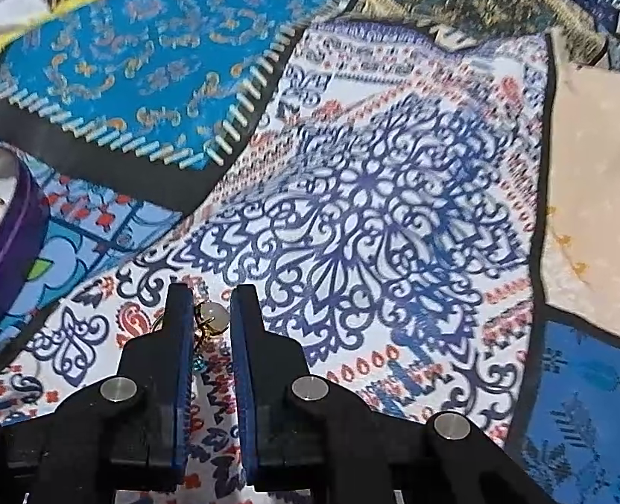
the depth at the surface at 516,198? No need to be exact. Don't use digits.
one hundred eighty-two millimetres
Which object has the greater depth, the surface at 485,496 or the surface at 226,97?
the surface at 226,97
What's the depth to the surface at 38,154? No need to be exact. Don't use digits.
two hundred forty-two millimetres
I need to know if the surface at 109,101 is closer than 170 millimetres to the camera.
no
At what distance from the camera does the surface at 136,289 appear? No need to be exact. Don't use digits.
one hundred fifty-seven millimetres
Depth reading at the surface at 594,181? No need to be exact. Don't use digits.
two hundred one millimetres
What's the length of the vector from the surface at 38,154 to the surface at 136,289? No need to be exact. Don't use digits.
one hundred fifty-three millimetres
